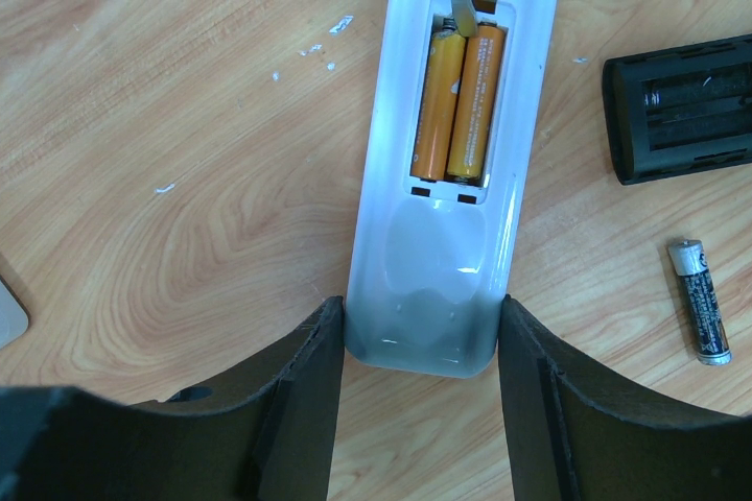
How should I move, left or right, to get my gripper in line with the black remote @ (728, 104)?
Right.
Does the white remote @ (437, 231) lie closer than 5.9 centimetres to the tips of the claw?
Yes.
Given the gripper's current pointing direction, how far ahead of the fingertips is the black remote @ (728, 104)? Round it. Don't use digits.
Five centimetres.
